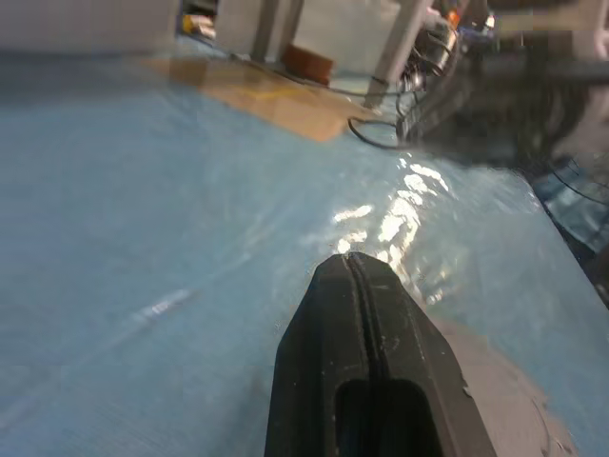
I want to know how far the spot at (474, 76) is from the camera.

0.167 metres

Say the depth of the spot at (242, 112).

0.554 metres

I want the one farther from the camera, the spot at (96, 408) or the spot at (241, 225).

The spot at (241, 225)

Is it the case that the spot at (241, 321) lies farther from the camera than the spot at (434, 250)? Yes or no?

No

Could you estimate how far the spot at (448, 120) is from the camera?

0.179 metres

